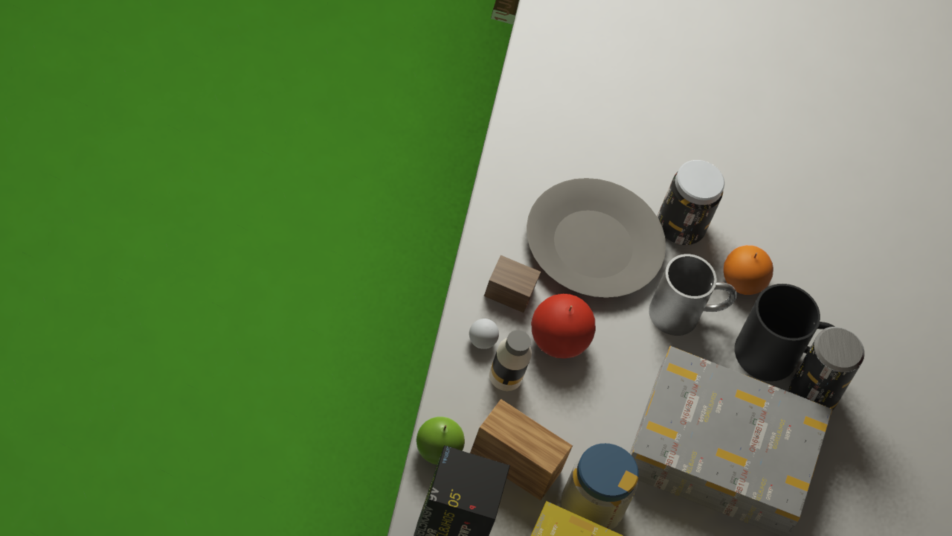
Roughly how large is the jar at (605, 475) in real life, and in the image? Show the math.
Real size ≈ 9.5 cm
Edges: (586, 518), (618, 447)
Size in the image = √((618 − 586)² + (518 − 447)²) = 78 px
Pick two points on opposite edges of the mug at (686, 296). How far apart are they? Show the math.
Real size ≈ 10.6 cm
Edges: (657, 327), (713, 269)
Size in the image = √((713 − 657)² + (327 − 269)²) = 81 px
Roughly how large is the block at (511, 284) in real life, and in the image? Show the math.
Real size ≈ 5.7 cm
Edges: (503, 304), (520, 263)
Size in the image = √((520 − 503)² + (304 − 263)²) = 44 px
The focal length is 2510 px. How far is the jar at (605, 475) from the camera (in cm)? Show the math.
Distance = focal length × real size ÷ size in the image = 2510 × 9.5 ÷ 78 = 305.7 cm
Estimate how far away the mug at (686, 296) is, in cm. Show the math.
Distance = focal length × real size ÷ size in the image = 2510 × 10.6 ÷ 81 = 328.5 cm
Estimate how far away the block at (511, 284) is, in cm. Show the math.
Distance = focal length × real size ÷ size in the image = 2510 × 5.7 ÷ 44 = 325.2 cm
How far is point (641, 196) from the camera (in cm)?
338.2
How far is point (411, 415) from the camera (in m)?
4.236
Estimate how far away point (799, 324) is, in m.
3.260
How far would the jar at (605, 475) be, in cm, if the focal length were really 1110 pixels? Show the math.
Distance = focal length × real size ÷ size in the image = 1110 × 9.5 ÷ 78 = 135.2 cm
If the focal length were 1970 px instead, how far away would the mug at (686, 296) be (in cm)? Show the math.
Distance = focal length × real size ÷ size in the image = 1970 × 10.6 ÷ 81 = 257.8 cm
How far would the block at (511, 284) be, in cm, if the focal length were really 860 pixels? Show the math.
Distance = focal length × real size ÷ size in the image = 860 × 5.7 ÷ 44 = 111.4 cm
